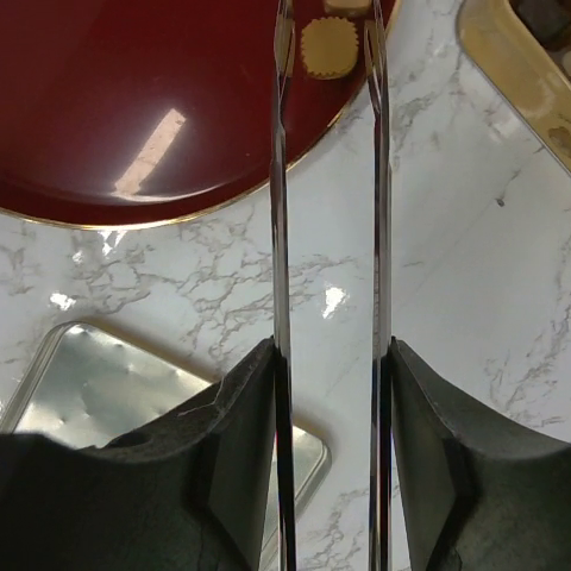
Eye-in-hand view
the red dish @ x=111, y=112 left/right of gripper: left
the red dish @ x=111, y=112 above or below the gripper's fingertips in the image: above
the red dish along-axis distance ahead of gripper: 14.5 centimeters
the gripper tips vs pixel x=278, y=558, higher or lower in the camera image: higher
